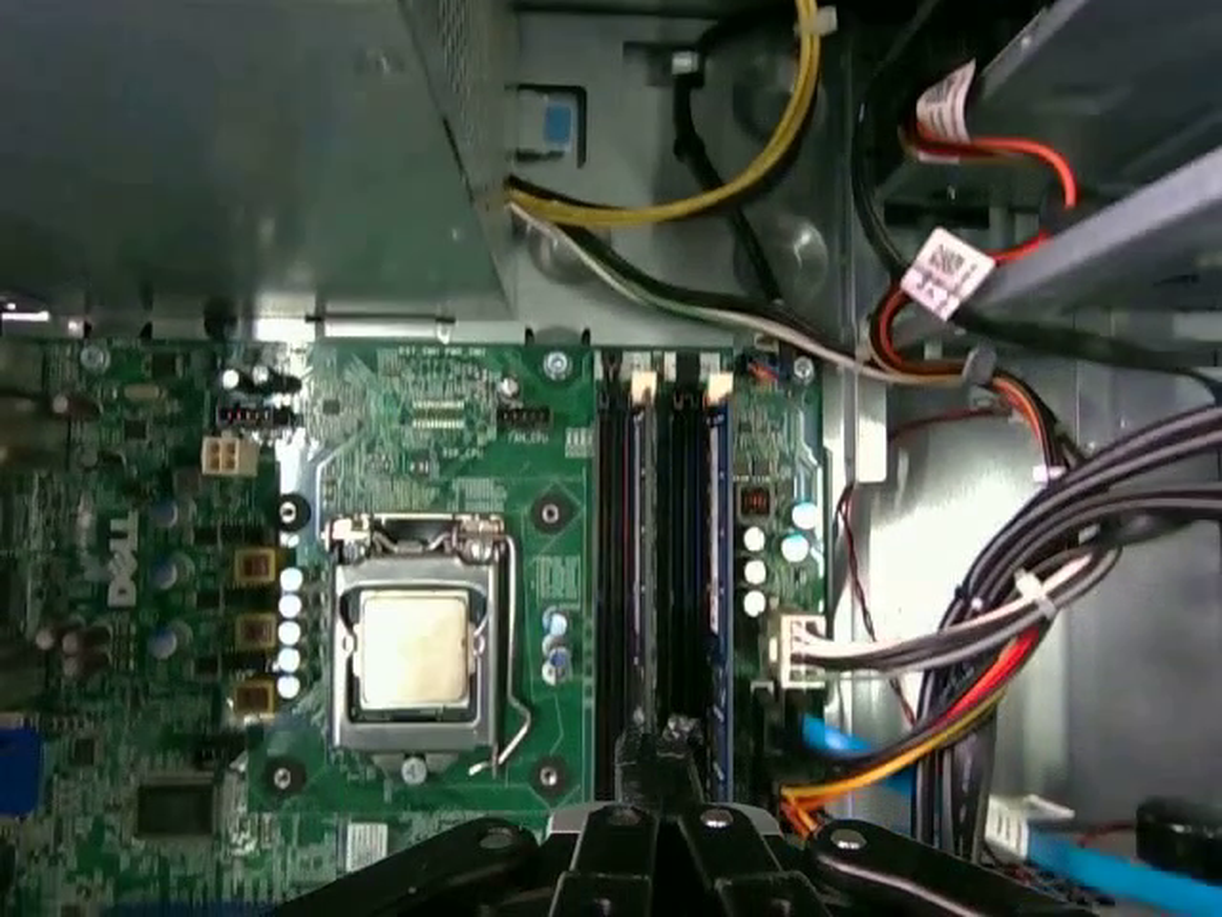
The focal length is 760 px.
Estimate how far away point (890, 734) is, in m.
0.229
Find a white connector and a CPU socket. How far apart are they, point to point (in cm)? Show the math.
White connector: pixel (226, 457), depth ~ 20.6 cm
CPU socket: pixel (417, 616), depth ~ 21.1 cm
Offset in the image plane ~ 6.8 cm
Depth offset = 21.1 - 20.6 = 0.5 cm
Straight-line distance = sqrt(offset in the image plane**2 + depth offset**2) = sqrt(6.8**2 + 0.5**2) = 6.8 cm
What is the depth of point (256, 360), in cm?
21.8
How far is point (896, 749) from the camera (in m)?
0.173
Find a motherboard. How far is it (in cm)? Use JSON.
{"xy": [350, 600], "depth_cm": 21.1}
